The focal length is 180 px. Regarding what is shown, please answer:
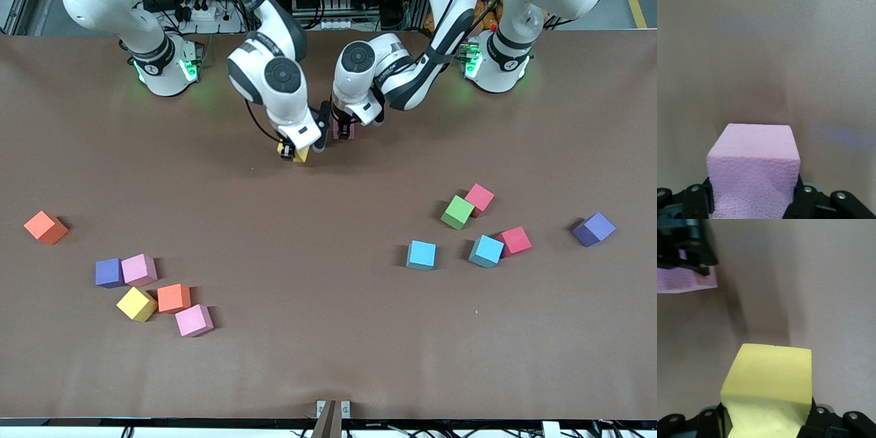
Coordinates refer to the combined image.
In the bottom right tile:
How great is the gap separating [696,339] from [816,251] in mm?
210

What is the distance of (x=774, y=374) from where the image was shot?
0.126m

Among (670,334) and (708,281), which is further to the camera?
(670,334)

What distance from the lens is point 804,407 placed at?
108mm

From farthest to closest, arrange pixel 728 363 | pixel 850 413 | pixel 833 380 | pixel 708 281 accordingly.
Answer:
pixel 728 363 → pixel 833 380 → pixel 708 281 → pixel 850 413

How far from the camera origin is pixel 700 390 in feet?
0.961

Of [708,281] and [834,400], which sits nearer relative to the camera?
[708,281]

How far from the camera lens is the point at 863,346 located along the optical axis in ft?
0.728

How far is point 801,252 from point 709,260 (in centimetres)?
11.2

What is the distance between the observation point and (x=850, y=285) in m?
0.210

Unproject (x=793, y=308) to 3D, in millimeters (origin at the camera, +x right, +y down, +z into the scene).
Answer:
(36, -26, 233)

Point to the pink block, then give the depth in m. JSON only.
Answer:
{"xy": [678, 278], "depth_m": 0.187}

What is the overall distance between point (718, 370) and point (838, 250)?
23.7 cm

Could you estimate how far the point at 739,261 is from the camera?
23.6 centimetres

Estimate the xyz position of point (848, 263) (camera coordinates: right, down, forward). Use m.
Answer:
(0.100, -0.079, 0.206)

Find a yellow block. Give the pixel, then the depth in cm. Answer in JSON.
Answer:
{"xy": [770, 385], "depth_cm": 11.8}

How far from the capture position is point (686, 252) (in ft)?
0.524

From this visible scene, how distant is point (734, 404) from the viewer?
11.8 cm
